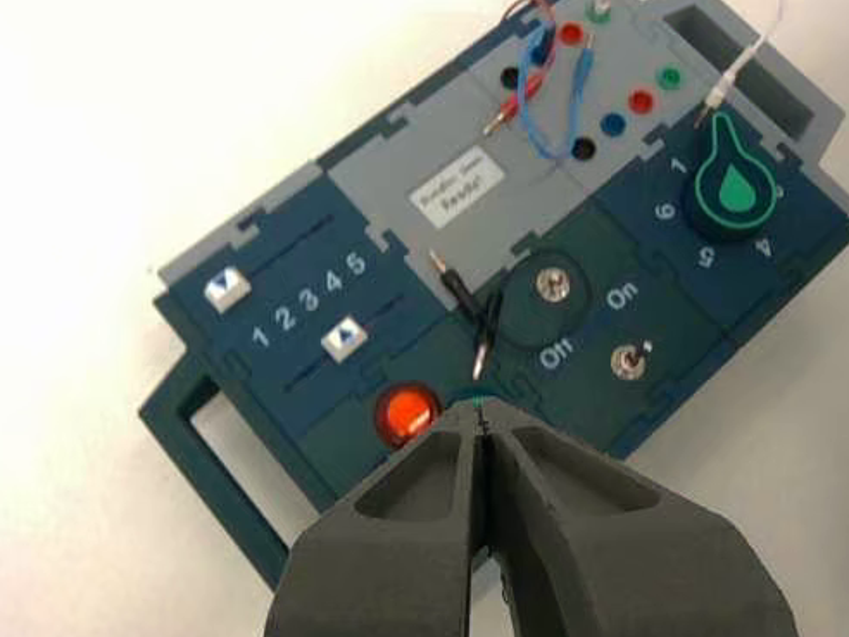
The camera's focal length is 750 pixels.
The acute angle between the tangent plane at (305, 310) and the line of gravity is 89°.
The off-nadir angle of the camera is 15°.
